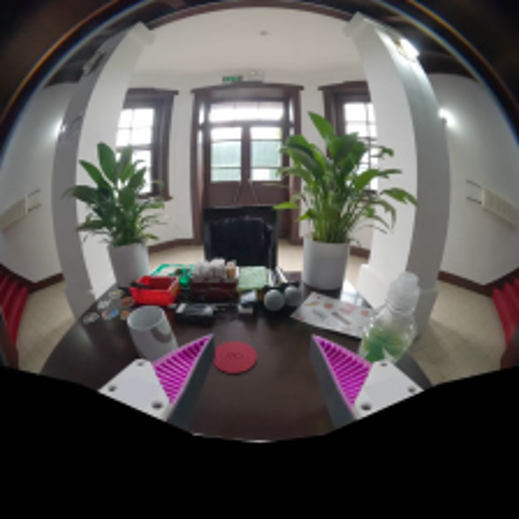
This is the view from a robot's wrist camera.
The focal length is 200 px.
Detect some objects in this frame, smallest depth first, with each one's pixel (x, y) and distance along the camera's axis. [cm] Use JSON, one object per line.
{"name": "clear plastic bottle", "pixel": [390, 332], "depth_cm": 18.0}
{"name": "white mug", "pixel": [149, 327], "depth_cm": 30.7}
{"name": "red round coaster", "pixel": [235, 355], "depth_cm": 37.3}
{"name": "silver ball", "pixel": [274, 300], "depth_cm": 50.0}
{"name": "red plastic tray", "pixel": [163, 290], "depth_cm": 51.0}
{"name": "silver ball", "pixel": [293, 295], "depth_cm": 51.4}
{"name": "paper sheet", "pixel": [320, 311], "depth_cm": 51.5}
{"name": "green potted plant", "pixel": [117, 212], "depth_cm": 52.6}
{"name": "green potted plant", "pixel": [334, 260], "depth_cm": 59.5}
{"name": "black chair", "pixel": [246, 235], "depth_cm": 103.2}

